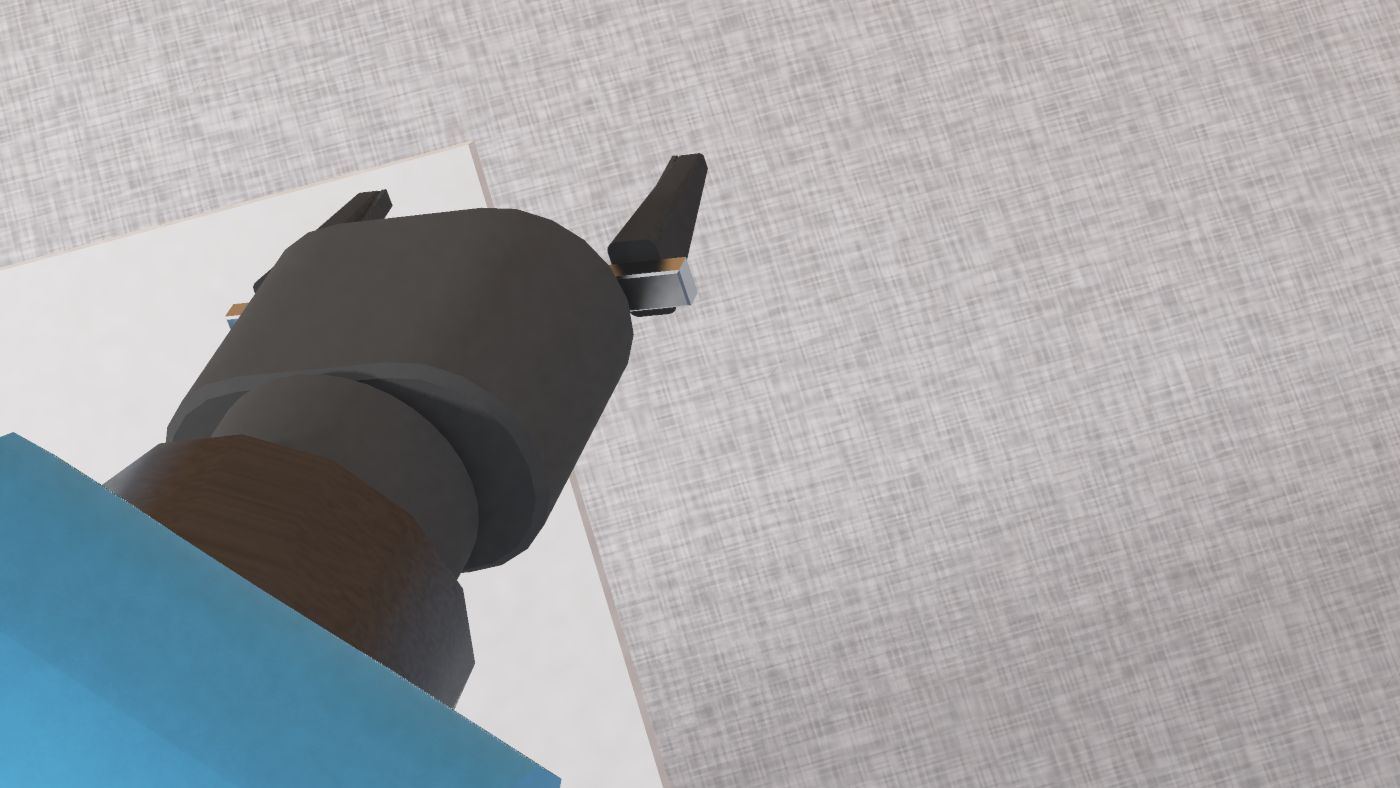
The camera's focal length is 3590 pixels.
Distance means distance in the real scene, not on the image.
What's the as-the-crow-flies distance from point (166, 172) to point (859, 626)? 0.41m
What's the as-the-crow-flies distance from point (1142, 213) to point (50, 50)? 0.55m
What's the as-the-crow-flies distance from point (388, 198) to point (369, 274)? 0.09m
